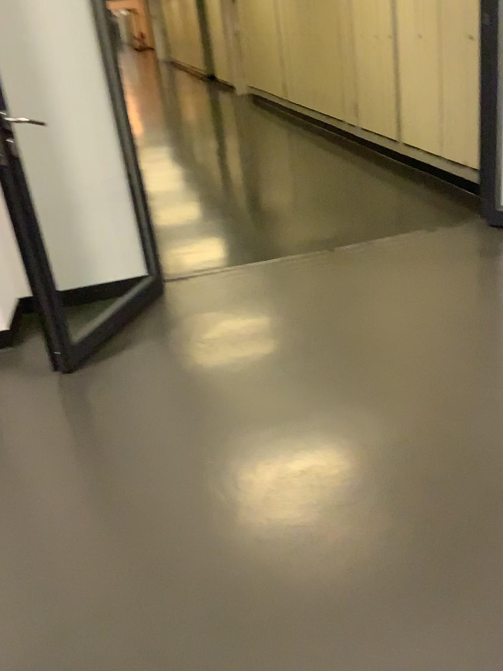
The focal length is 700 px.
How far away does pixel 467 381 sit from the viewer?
258 centimetres

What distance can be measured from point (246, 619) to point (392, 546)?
432 millimetres

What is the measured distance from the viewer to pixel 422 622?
1599 millimetres

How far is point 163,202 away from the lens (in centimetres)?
497

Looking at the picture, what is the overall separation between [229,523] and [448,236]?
8.53ft

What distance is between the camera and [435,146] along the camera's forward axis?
15.2 ft

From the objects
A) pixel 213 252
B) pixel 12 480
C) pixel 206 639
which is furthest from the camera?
pixel 213 252

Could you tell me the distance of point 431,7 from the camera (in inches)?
170

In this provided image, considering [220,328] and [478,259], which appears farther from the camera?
[478,259]

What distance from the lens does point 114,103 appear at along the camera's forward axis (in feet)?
11.4

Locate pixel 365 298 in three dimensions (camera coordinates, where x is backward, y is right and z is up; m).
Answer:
(-3.40, 0.56, 0.18)

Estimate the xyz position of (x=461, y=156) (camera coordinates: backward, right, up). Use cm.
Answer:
(-454, 137, 117)

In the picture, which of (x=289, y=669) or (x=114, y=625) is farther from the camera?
(x=114, y=625)

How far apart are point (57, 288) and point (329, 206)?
1765mm

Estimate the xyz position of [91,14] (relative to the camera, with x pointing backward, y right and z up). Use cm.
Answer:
(-326, -75, 150)

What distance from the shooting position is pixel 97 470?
7.69 ft

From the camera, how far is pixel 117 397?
9.19ft

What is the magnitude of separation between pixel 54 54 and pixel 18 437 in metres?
1.86

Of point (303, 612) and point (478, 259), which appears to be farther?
point (478, 259)

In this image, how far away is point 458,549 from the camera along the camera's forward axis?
1.80 m

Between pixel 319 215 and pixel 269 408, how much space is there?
2.08 metres

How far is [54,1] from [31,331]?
1.55m

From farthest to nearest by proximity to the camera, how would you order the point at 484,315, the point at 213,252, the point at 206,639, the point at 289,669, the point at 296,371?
1. the point at 213,252
2. the point at 484,315
3. the point at 296,371
4. the point at 206,639
5. the point at 289,669
